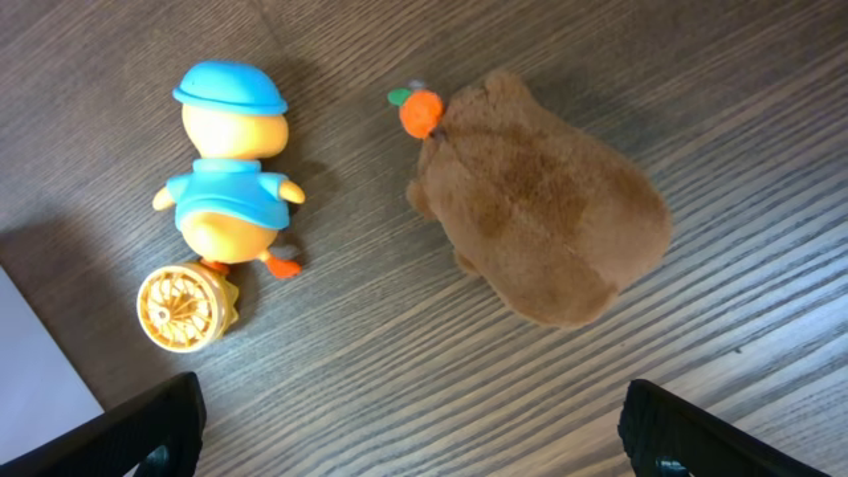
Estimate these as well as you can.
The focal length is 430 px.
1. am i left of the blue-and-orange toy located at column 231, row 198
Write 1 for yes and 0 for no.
0
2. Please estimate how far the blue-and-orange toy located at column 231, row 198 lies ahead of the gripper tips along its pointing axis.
12.6cm.
